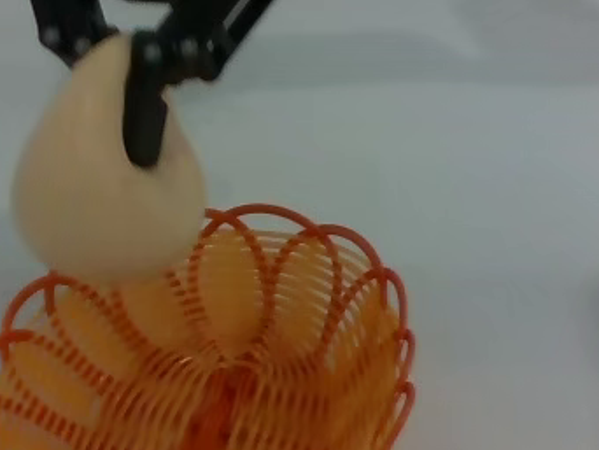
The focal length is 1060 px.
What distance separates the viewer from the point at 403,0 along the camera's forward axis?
0.68 metres

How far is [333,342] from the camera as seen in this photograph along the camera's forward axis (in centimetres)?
40.0

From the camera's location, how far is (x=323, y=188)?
0.50 m

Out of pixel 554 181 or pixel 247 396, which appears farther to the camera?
pixel 554 181

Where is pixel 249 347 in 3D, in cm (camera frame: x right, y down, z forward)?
(-1.9, 4.6, 39.8)

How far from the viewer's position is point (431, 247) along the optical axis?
46.5cm

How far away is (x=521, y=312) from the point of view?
0.43 meters

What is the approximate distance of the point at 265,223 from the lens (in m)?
0.45

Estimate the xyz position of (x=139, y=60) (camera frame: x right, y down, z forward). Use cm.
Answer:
(-4.4, -4.5, 29.2)

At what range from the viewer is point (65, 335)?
0.36 m

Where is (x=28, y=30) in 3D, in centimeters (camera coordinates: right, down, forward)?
(-16.2, -11.7, 63.2)

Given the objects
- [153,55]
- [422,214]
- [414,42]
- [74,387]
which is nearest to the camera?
[153,55]

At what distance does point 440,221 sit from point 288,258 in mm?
91

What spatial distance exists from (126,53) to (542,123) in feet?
1.02

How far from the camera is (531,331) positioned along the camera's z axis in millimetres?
424

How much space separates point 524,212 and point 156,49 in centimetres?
24.6

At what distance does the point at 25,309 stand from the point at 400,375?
0.14 m

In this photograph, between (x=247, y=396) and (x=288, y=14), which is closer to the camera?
(x=247, y=396)

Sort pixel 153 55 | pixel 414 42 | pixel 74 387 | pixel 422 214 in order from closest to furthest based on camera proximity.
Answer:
pixel 153 55 → pixel 74 387 → pixel 422 214 → pixel 414 42

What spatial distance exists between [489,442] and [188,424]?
104mm

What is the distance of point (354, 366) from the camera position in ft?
1.25

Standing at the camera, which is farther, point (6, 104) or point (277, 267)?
point (6, 104)

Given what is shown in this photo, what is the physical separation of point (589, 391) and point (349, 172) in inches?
6.47
